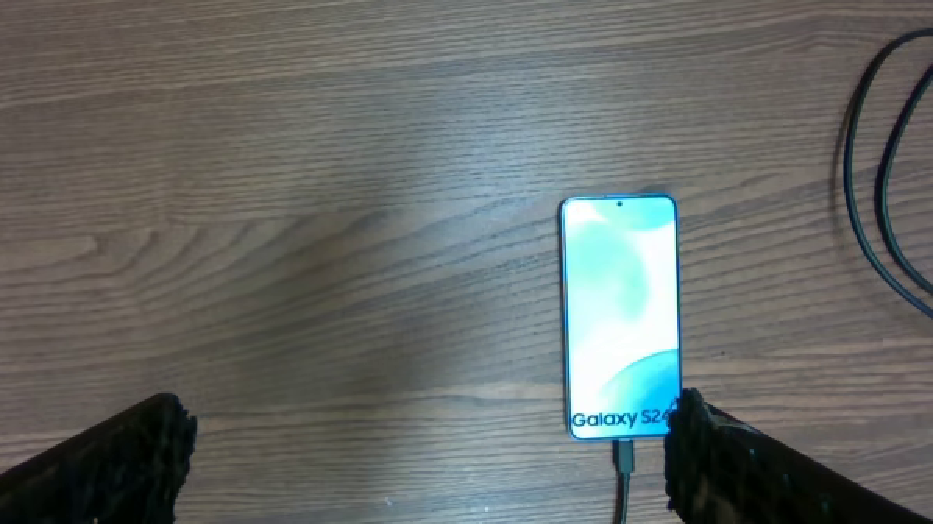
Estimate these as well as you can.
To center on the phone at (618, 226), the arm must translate right.
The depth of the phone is 0.32 metres.
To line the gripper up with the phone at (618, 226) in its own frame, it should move 0.12 metres right and 0.06 metres down.
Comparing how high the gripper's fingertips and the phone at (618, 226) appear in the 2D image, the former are lower.
